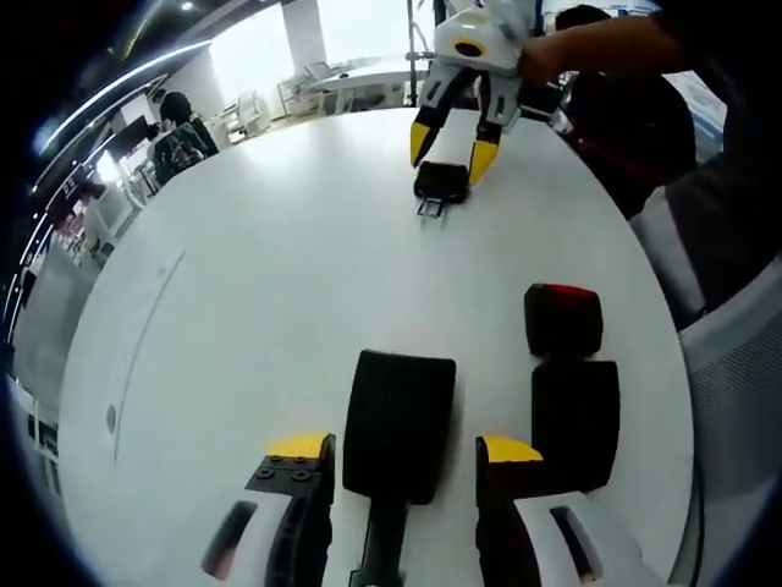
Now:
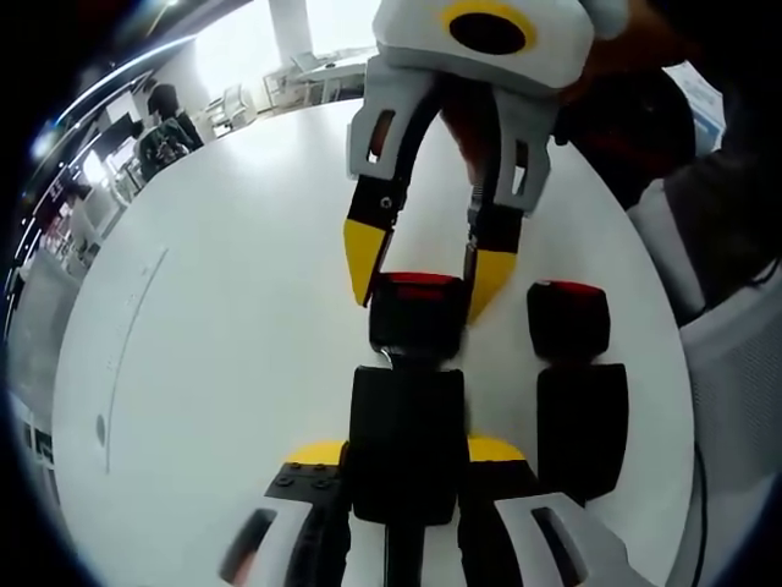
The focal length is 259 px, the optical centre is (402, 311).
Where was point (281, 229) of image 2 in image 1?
[296, 231]
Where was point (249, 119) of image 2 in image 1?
[264, 126]
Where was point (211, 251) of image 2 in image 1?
[228, 249]
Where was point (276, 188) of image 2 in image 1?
[292, 194]
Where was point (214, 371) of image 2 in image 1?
[226, 359]
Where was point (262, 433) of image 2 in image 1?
[267, 418]
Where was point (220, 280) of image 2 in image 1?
[236, 276]
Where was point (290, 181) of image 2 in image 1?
[305, 187]
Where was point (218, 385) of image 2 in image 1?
[228, 373]
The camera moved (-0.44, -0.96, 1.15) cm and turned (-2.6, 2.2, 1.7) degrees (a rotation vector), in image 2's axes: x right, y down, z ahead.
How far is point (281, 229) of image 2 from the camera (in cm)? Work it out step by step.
Match in image 1: (296, 231)
Lens distortion: too large to triangulate
Depth ≈ 20.9 cm
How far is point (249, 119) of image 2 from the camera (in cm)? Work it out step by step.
Match in image 1: (264, 126)
Lens distortion: too large to triangulate
Depth ≈ 185.9 cm
